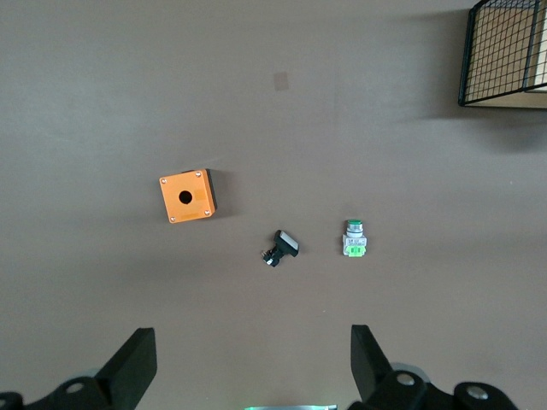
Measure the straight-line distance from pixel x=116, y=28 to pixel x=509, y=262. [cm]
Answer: 82.2 centimetres.
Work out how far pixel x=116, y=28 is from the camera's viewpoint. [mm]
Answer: 544 millimetres.
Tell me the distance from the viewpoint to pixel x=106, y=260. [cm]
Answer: 61.9 centimetres.
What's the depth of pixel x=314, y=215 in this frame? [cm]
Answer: 60.8 centimetres.
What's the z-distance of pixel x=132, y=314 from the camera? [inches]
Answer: 25.2 inches.
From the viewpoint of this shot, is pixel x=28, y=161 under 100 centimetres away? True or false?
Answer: True.
